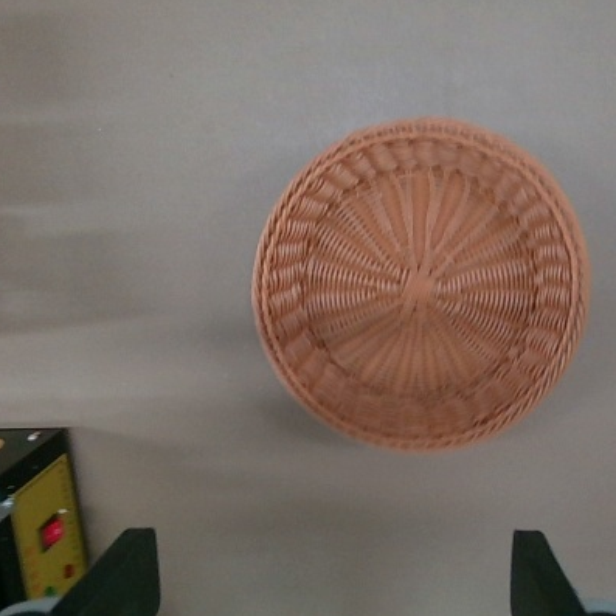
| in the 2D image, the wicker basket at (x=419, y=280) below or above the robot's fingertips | above |
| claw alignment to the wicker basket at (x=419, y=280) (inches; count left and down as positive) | -1.9, -1.8 |
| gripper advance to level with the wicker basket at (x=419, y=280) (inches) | 16.3 |
